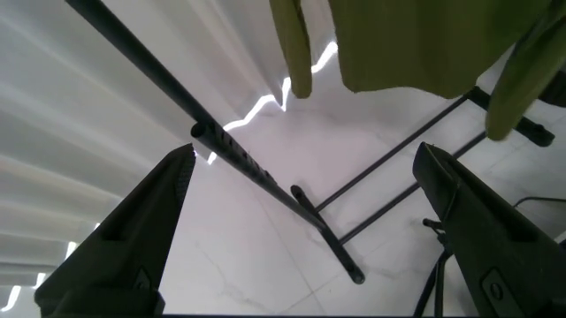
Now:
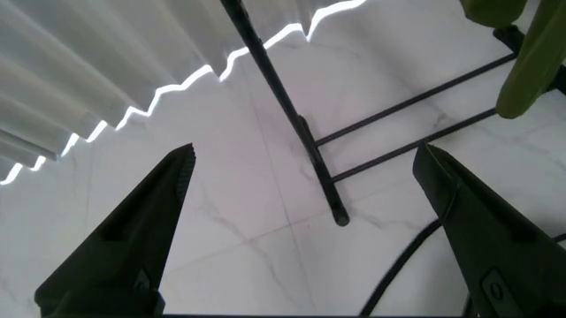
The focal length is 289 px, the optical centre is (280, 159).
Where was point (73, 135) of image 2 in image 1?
[71, 244]
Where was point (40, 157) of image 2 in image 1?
[39, 274]
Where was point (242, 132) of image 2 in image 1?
[244, 208]
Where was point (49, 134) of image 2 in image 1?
[48, 250]
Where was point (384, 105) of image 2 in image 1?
[367, 161]
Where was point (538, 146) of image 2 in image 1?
[503, 178]
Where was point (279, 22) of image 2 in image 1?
[253, 97]
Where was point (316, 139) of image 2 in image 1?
[315, 205]
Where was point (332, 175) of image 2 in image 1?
[338, 237]
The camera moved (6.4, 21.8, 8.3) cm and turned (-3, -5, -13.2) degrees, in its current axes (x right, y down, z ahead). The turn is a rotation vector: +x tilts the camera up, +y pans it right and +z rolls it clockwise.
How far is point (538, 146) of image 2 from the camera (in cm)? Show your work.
In image 1: (503, 178)
Lens distortion: too large to triangulate
Depth by eye ~ 74.6 cm
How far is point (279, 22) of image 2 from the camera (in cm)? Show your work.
In image 1: (253, 97)
Lens distortion: small
Without the rotation = (253, 97) rotated by (3, 5, 13.2) degrees = (295, 80)
Shift in y = 80 - 22 = 58 px
Pixels from centre = 80 - 159 = -79 px
Depth = (focal length * move down - pixels from centre * move ahead) / shift = (289 * 21.8 - (-79) * 8.3) / 58 = (6300.2 - (-655.7)) / 58 = 6955.9 / 58 = 119.9 cm
